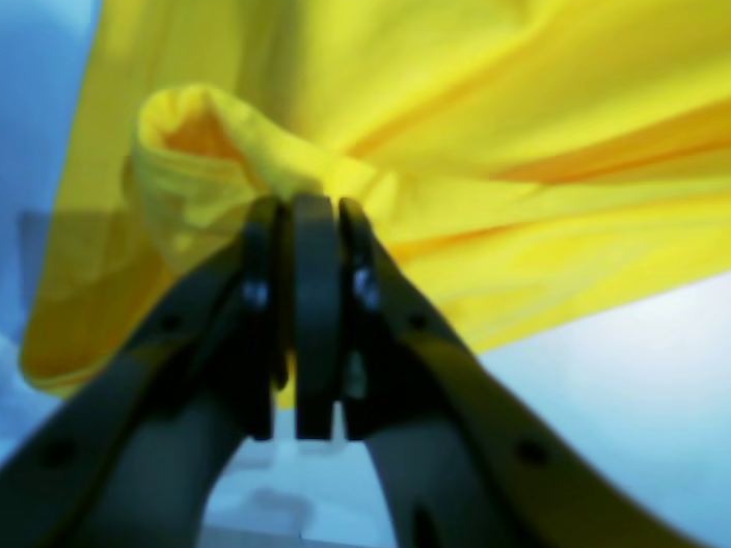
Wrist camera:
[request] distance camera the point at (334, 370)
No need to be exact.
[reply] 4 in
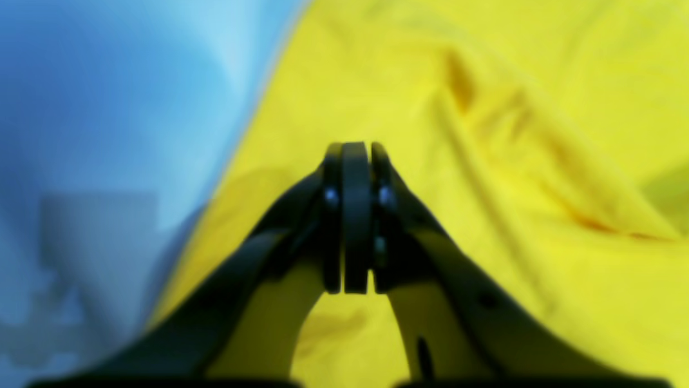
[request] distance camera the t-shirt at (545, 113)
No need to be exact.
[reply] 7 in
